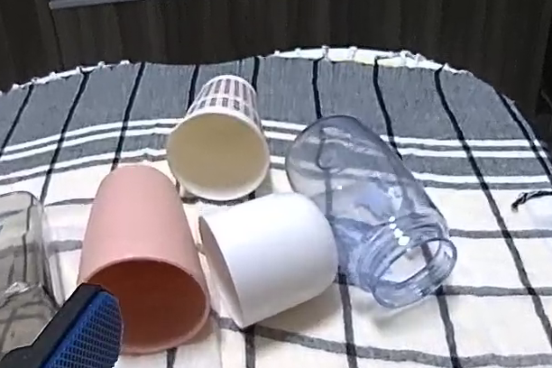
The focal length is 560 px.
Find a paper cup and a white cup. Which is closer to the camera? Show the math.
Paper cup: at (216, 148), depth ≈ 38.3 cm
White cup: at (271, 258), depth ≈ 28.5 cm
Depths: 28.5 < 38.3
Closer to the camera: white cup
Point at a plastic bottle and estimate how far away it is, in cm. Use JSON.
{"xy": [397, 250], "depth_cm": 28.7}
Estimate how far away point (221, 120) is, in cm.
37.3
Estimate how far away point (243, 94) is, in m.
0.428
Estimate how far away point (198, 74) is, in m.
0.559
